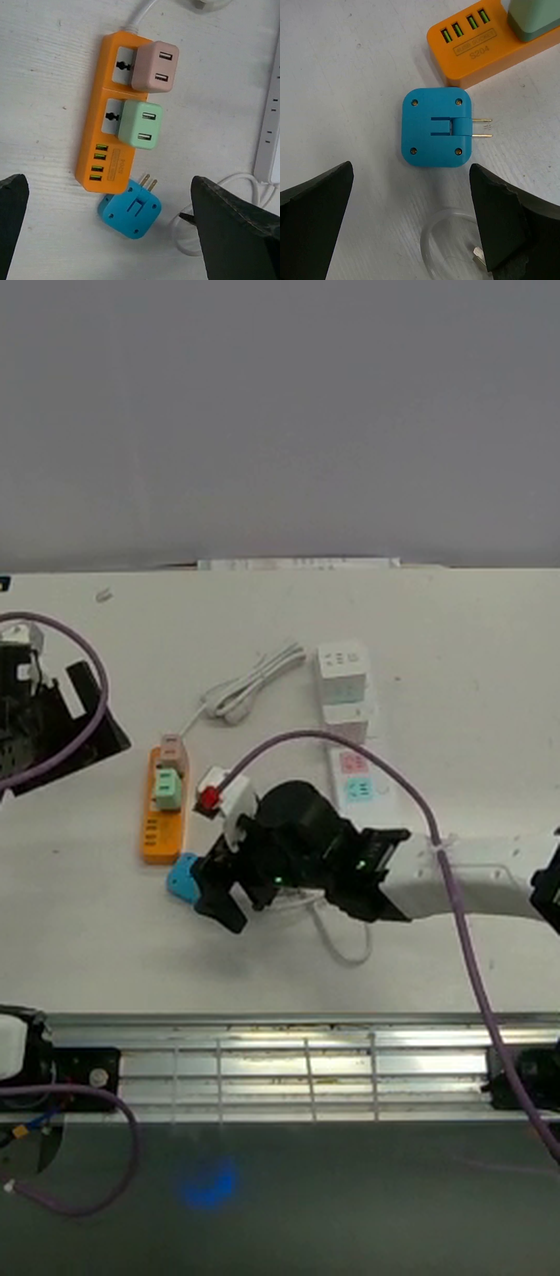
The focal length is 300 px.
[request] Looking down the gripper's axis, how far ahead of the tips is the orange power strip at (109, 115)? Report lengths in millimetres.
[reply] 126 millimetres.
